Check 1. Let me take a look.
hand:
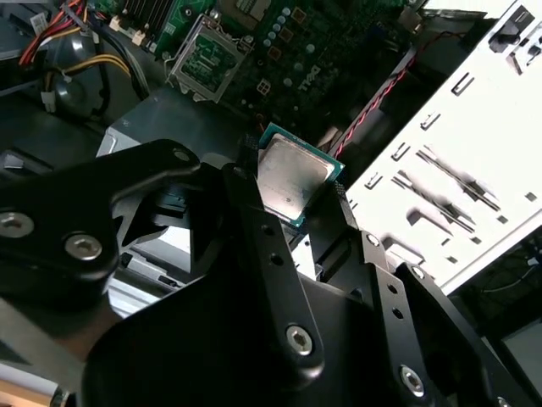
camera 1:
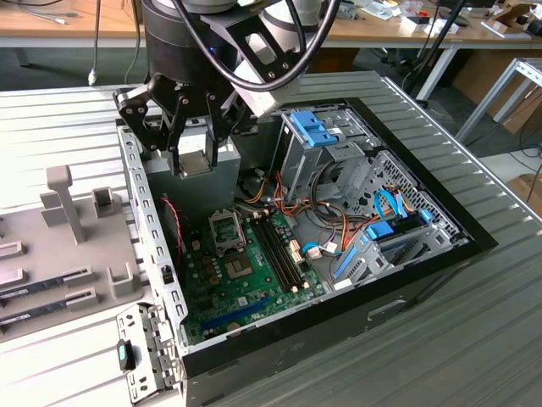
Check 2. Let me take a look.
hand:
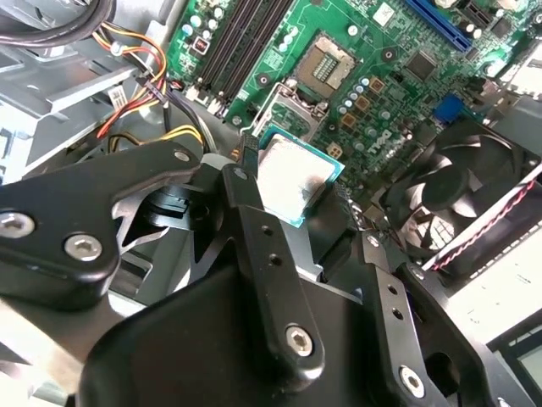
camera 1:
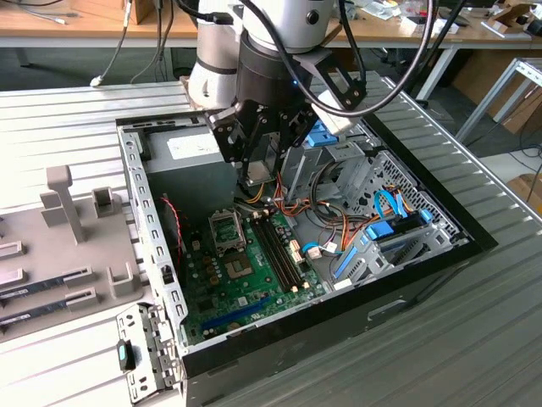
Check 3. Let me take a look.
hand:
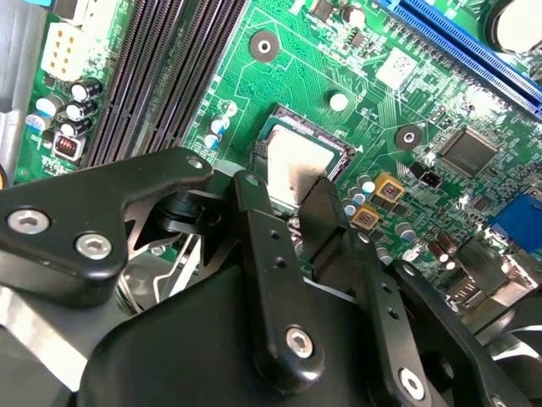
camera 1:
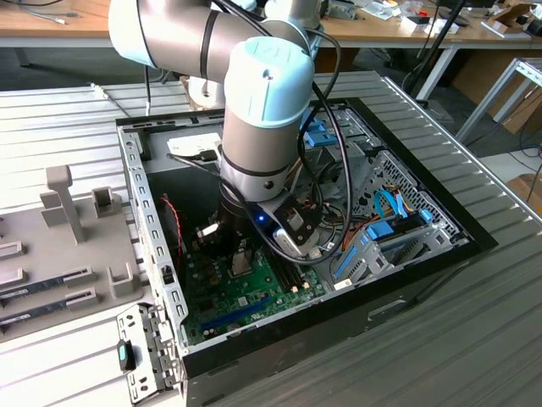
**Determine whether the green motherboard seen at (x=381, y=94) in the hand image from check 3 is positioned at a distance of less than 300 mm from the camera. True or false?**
true

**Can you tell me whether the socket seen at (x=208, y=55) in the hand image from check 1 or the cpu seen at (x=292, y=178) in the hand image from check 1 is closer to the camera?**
the cpu

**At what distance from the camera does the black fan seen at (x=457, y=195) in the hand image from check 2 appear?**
213 mm

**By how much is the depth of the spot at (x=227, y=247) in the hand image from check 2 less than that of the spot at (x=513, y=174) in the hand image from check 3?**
68 mm

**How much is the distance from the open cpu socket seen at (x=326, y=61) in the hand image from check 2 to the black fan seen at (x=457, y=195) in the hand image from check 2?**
149 mm

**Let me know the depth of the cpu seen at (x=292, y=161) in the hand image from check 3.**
152 mm

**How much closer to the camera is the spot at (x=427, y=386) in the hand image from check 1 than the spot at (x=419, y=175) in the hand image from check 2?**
201 mm

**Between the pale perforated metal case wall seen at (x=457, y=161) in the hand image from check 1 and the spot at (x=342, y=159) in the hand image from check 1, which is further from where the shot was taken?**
the pale perforated metal case wall seen at (x=457, y=161) in the hand image from check 1

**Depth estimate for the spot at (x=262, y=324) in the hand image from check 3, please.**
64 mm

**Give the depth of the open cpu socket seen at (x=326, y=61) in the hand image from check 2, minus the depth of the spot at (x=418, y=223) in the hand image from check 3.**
104 mm

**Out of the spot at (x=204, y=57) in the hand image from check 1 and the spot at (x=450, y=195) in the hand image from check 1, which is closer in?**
the spot at (x=204, y=57) in the hand image from check 1

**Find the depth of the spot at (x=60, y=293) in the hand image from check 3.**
61 mm

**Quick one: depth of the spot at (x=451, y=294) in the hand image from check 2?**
201 mm

